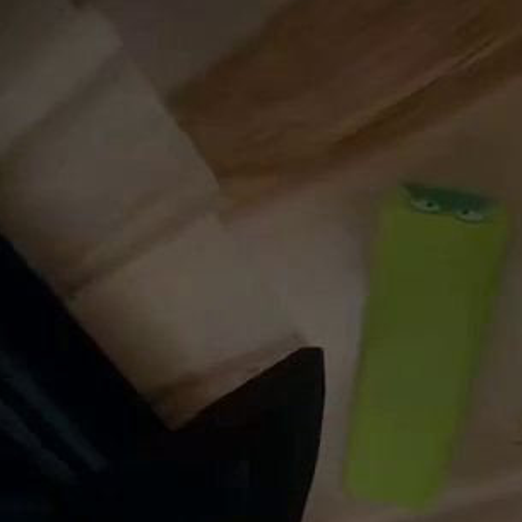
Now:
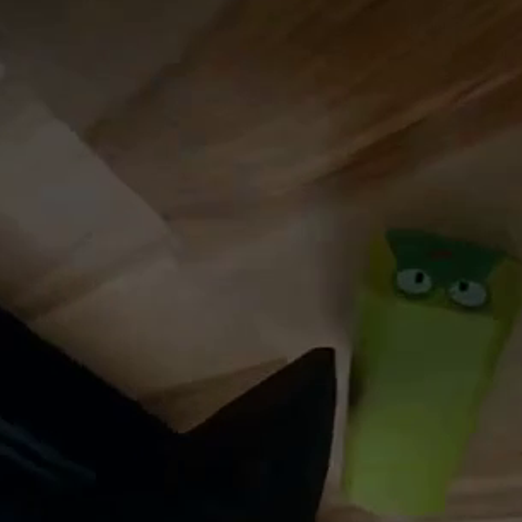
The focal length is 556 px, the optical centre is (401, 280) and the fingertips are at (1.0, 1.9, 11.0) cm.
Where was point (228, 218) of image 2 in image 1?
[271, 175]
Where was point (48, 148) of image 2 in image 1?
[135, 113]
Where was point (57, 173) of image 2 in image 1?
[136, 137]
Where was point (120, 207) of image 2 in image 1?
[182, 168]
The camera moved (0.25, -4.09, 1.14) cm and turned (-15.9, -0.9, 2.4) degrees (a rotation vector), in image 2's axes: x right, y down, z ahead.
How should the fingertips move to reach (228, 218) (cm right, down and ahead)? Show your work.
Match in image 1: (271, 175)
Lens distortion: small
Without the rotation = (271, 175) rotated by (15.9, 0.9, -2.4) degrees = (260, 9)
Shift in y = 9 - 218 = -209 px
Pixels from centre = 9 - 280 = -271 px
Depth = (focal length · move down - pixels from centre · move ahead) / shift = (556 · (-4.09) - (-271) · 1.14) / (-209) = (-2274.04 - (-308.94)) / (-209) = -1965.1 / (-209) = 9.4 cm
Right of the camera = (x - centre x) · depth / focal length = (228 - 401) · 9.4 / 556 = -2.9 cm
Down from the camera = (y - centre y) · depth / focal length = (218 - 280) · 9.4 / 556 = -1.0 cm
From the fingertips = (right, down, depth) - fingertips = (-2.9, -1.0, 9.4) - (1.0, 1.9, 11.0) = (-3.9, -2.9, -1.6) cm
Between the fingers? no
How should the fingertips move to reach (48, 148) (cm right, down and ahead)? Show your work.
Match in image 1: (135, 113)
Lens distortion: small
Without the rotation = (135, 113) rotated by (15.9, 0.9, -2.4) degrees = (100, -60)
Shift in y = -60 - 148 = -208 px
Pixels from centre = -60 - 280 = -340 px
Depth = (focal length · move down - pixels from centre · move ahead) / shift = (556 · (-4.09) - (-340) · 1.14) / (-208) = (-2274.04 - (-387.6)) / (-208) = -1886.44 / (-208) = 9.1 cm
Right of the camera = (x - centre x) · depth / focal length = (48 - 401) · 9.1 / 556 = -5.8 cm
Down from the camera = (y - centre y) · depth / focal length = (148 - 280) · 9.1 / 556 = -2.2 cm
From the fingertips = (right, down, depth) - fingertips = (-5.8, -2.2, 9.1) - (1.0, 1.9, 11.0) = (-6.8, -4.1, -1.9) cm
Between the fingers? no
